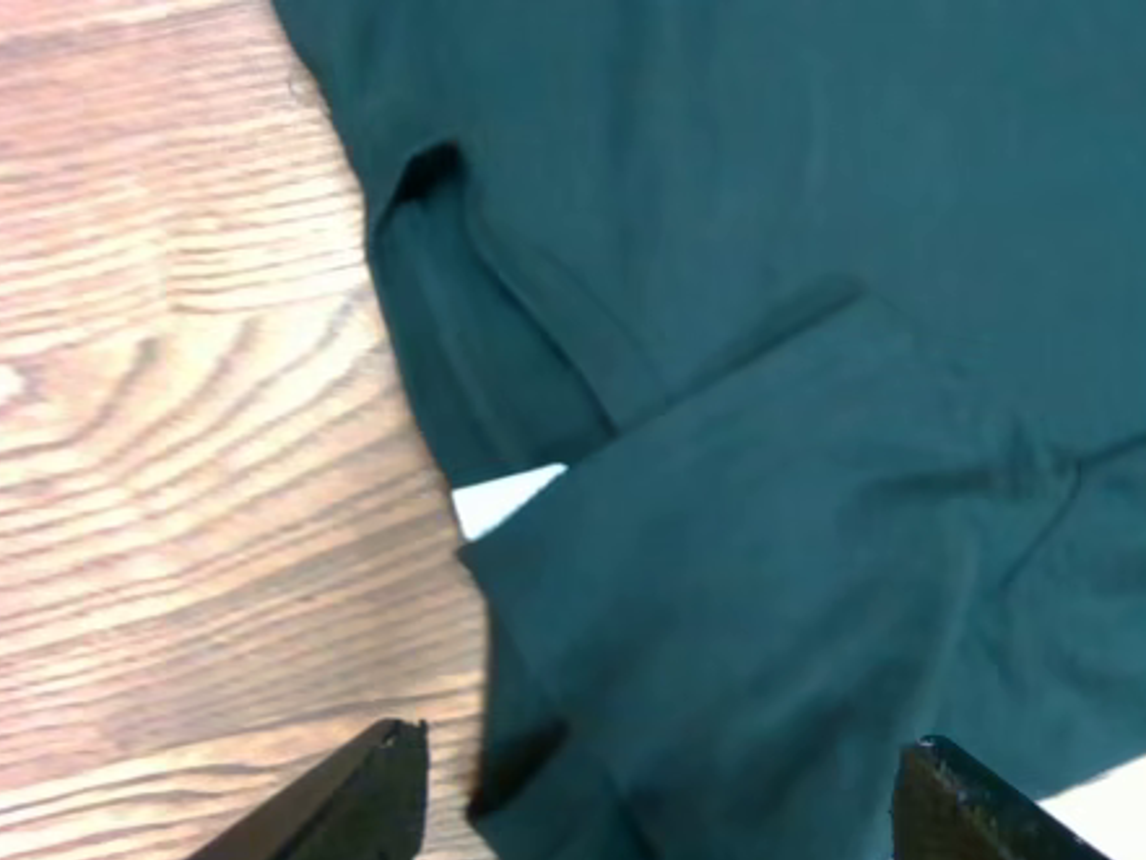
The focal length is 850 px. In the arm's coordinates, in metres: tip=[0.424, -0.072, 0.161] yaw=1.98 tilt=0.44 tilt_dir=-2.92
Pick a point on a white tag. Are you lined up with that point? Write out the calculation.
White tag: at (489, 502)
Spot straight below the gripper: (618, 568)
Offset right in the picture ≈ -0.037 m
Offset up in the picture ≈ 0.019 m
Picture right, in the arm's axes = (cos(yaw), sin(yaw)) = (cos(1.98), sin(1.98)) = (-0.398, 0.917)
Picture up, in the arm's axes = (-sin(yaw), cos(yaw)) = (-0.917, -0.398)
Move = offset right × picture right + offset up × picture up = -0.037 × (-0.398, 0.917) + 0.019 × (-0.917, -0.398) = (-0.003, -0.041) m
Target = tip + move = (0.424, -0.072) + (-0.003, -0.041) = (0.421, -0.113) m
Length of the move = √((-0.003)² + (-0.041)²) = 0.041 m
Lined up (within 0.02 m)? 0.041 ≥ 0.02, so no
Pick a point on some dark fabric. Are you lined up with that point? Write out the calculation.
Dark fabric: at (967, 297)
Spot straight below the gripper: (618, 568)
Offset right in the picture ≈ 0.109 m
Offset up in the picture ≈ 0.083 m
Picture right, in the arm's axes = (cos(yaw), sin(yaw)) = (cos(1.98), sin(1.98)) = (-0.398, 0.917)
Picture up, in the arm's axes = (-sin(yaw), cos(yaw)) = (-0.917, -0.398)
Move = offset right × picture right + offset up × picture up = 0.109 × (-0.398, 0.917) + 0.083 × (-0.917, -0.398) = (-0.119, 0.067) m
Target = tip + move = (0.424, -0.072) + (-0.119, 0.067) = (0.305, -0.005) m
Length of the move = √((-0.119)² + 0.067²) = 0.137 m
Lined up (within 0.02 m)? 0.137 ≥ 0.02, so no
